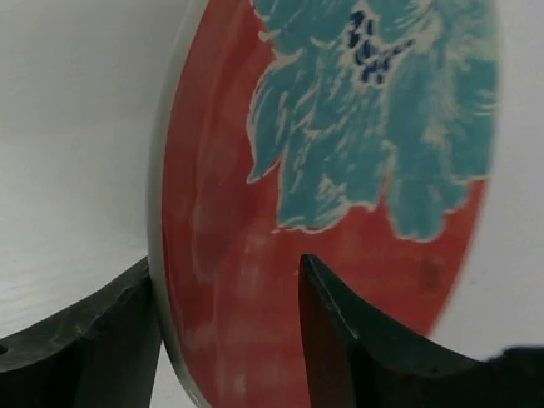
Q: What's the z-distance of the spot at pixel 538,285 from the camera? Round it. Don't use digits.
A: Thirty-five centimetres
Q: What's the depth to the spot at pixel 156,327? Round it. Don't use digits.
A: Thirteen centimetres
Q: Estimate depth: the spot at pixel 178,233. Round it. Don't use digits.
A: Fourteen centimetres
